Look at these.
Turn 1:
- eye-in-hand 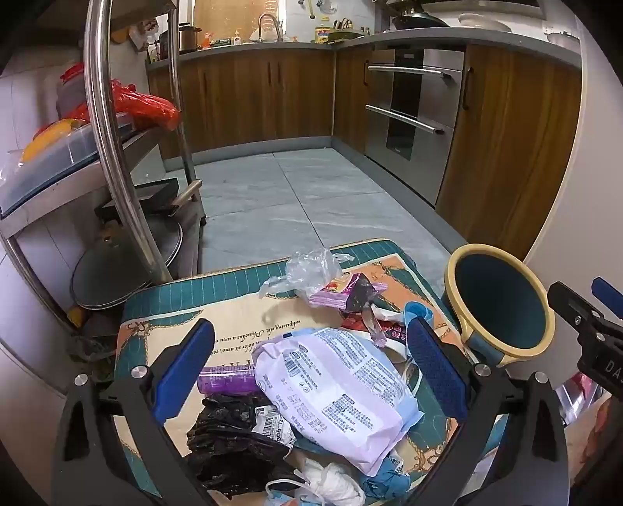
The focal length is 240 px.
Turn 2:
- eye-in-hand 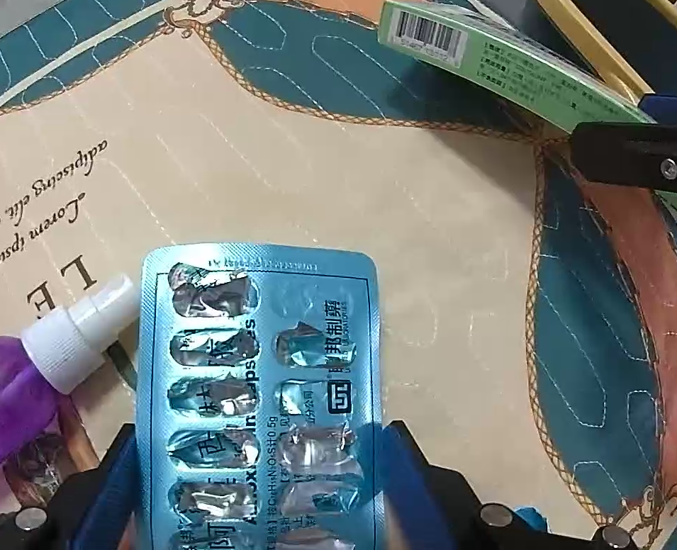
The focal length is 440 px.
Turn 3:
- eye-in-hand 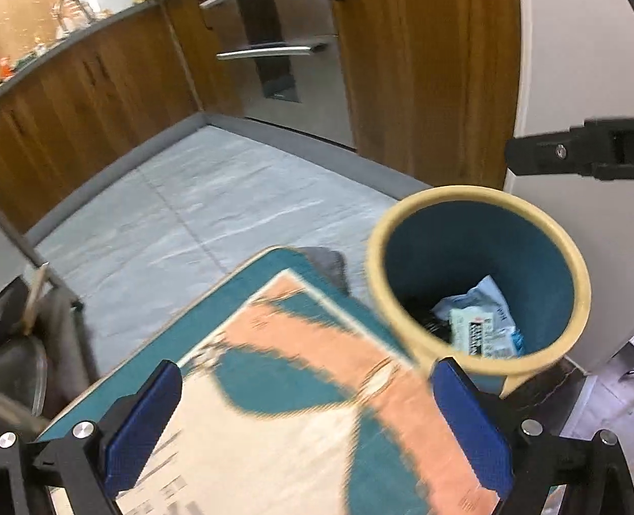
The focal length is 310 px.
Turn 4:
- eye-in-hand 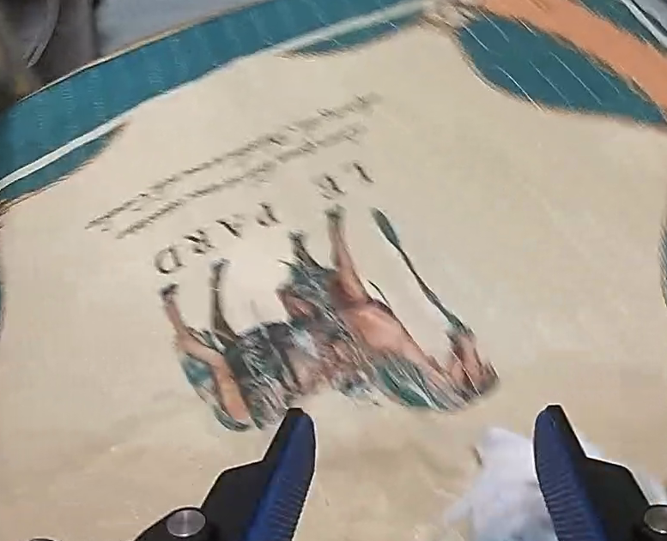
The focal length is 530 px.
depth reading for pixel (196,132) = 276 mm
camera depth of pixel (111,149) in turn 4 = 276 mm
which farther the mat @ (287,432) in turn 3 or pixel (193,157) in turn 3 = pixel (193,157) in turn 3
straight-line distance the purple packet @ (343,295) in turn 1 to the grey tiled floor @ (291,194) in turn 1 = 884 mm
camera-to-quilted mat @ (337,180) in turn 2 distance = 150 mm
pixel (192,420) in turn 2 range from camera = 100 mm
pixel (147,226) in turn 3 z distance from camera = 940 mm
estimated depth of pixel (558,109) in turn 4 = 264 mm
